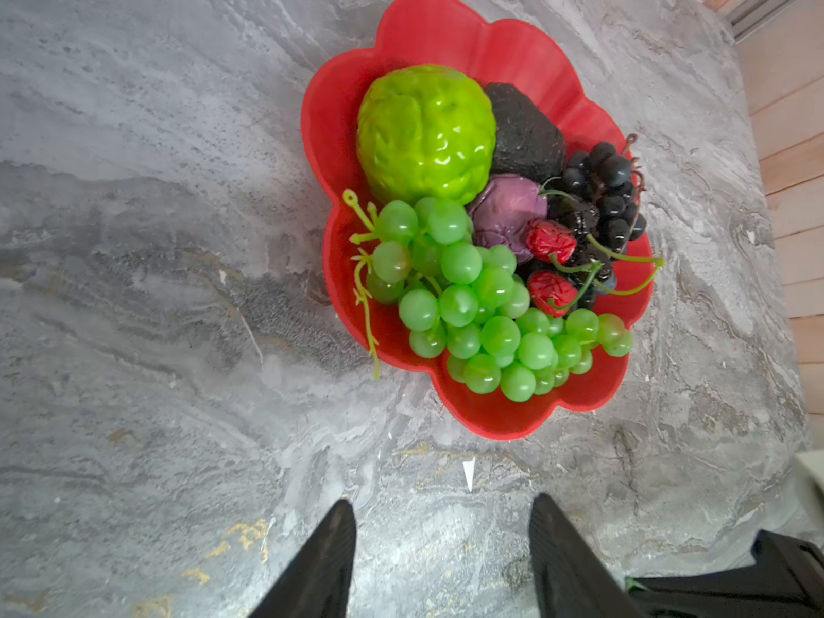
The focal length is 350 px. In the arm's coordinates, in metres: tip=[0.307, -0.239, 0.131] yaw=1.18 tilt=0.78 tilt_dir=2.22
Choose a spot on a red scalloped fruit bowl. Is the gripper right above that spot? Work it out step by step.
Red scalloped fruit bowl: pixel (429, 31)
Spot straight below the gripper: (345, 451)
Gap right in the image ≈ 0.027 m
Gap up in the image ≈ 0.226 m
Image right, in the arm's axes = (cos(yaw), sin(yaw)) = (cos(1.18), sin(1.18)) = (0.381, 0.925)
Image up, in the arm's axes = (-sin(yaw), cos(yaw)) = (-0.925, 0.381)
Move = gap right × image right + gap up × image up = 0.027 × (0.381, 0.925) + 0.226 × (-0.925, 0.381) = (-0.199, 0.111) m
New position = tip + move = (0.307, -0.239) + (-0.199, 0.111) = (0.108, -0.128) m
Distance to move = √((-0.199)² + 0.111²) = 0.228 m
Lined up (within 0.02 m)? 0.228 ≥ 0.02, so no
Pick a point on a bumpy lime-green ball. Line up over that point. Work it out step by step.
Bumpy lime-green ball: pixel (426, 138)
Spot straight below the gripper: (345, 451)
Gap right in the image ≈ 0.015 m
Gap up in the image ≈ 0.140 m
Image right, in the arm's axes = (cos(yaw), sin(yaw)) = (cos(1.18), sin(1.18)) = (0.381, 0.925)
Image up, in the arm's axes = (-sin(yaw), cos(yaw)) = (-0.925, 0.381)
Move = gap right × image right + gap up × image up = 0.015 × (0.381, 0.925) + 0.140 × (-0.925, 0.381) = (-0.124, 0.067) m
New position = tip + move = (0.307, -0.239) + (-0.124, 0.067) = (0.183, -0.172) m
Distance to move = √((-0.124)² + 0.067²) = 0.141 m
Lined up before the move (within 0.02 m)? 0.141 ≥ 0.02, so no
